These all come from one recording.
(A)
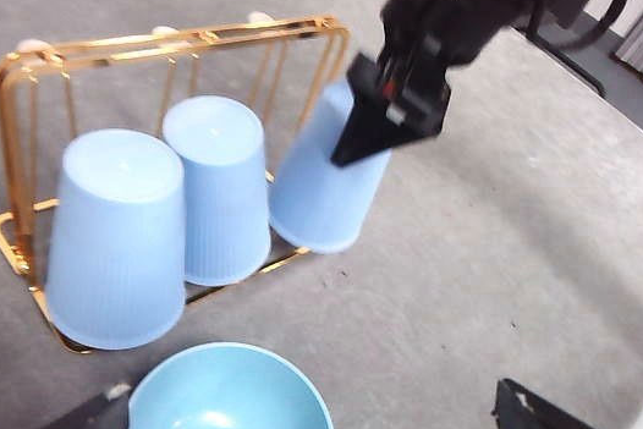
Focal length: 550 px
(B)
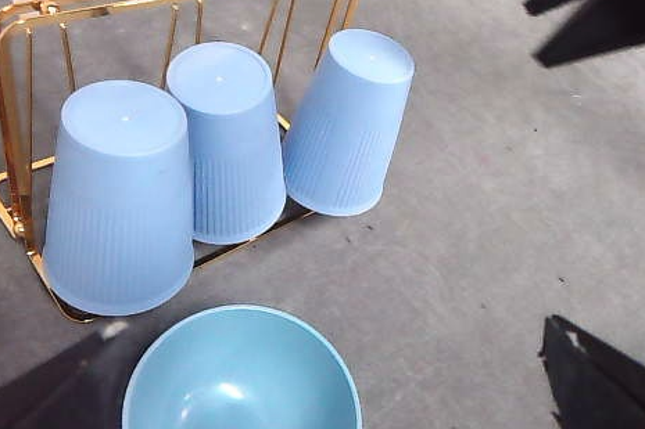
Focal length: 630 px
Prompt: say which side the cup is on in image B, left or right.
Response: Left.

